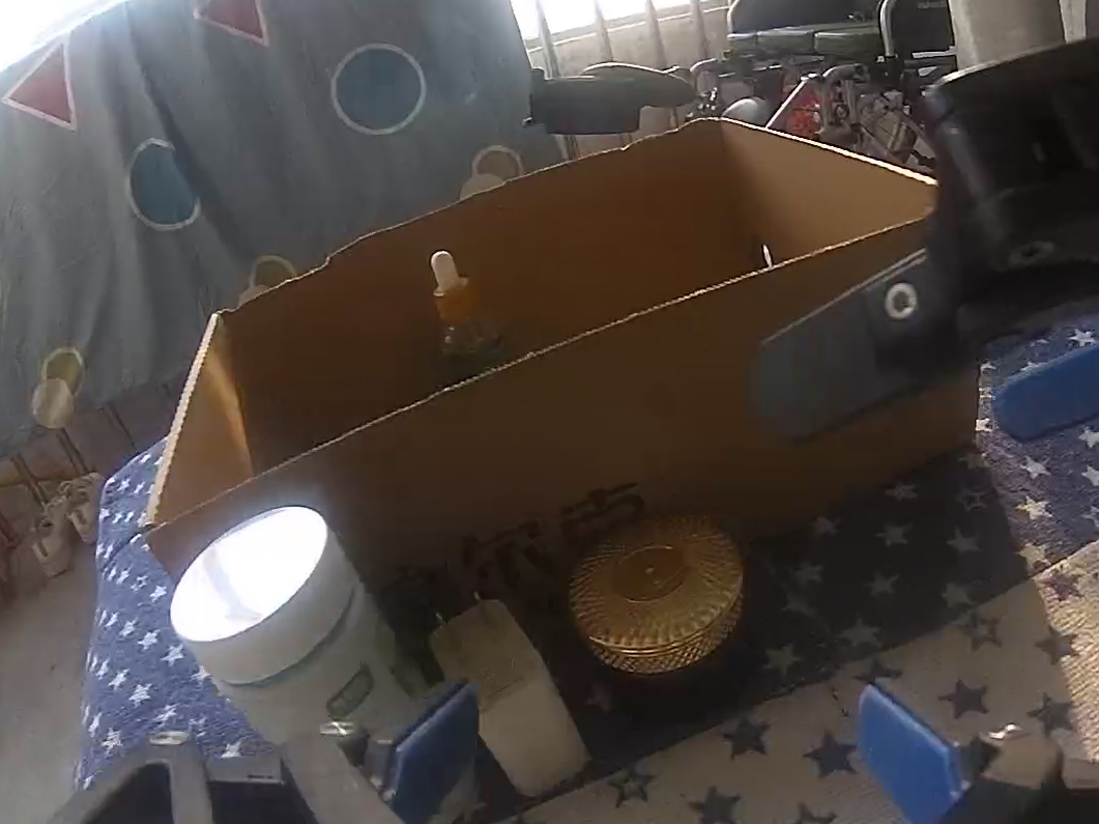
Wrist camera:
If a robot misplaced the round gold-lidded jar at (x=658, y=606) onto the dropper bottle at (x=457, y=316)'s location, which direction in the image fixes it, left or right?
Right.

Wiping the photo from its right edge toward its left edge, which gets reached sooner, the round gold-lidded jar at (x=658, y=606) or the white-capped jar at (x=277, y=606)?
The round gold-lidded jar.

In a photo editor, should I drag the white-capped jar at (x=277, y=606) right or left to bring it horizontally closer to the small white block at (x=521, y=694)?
Right.

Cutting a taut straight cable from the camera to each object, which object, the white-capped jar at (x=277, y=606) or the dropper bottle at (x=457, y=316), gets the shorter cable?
The white-capped jar.

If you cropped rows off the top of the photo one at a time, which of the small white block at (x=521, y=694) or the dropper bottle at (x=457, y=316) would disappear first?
The dropper bottle.

